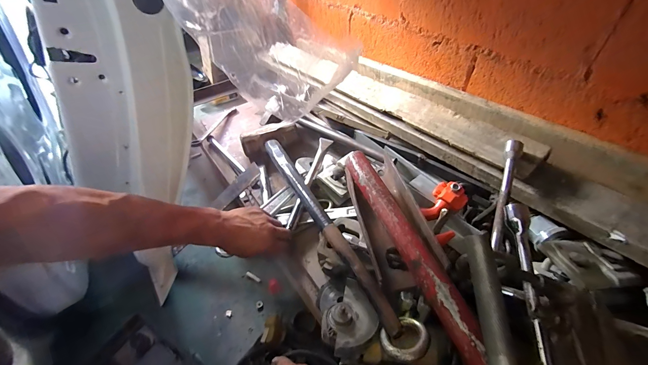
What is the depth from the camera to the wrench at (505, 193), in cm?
46.8
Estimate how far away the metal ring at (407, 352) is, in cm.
36.6
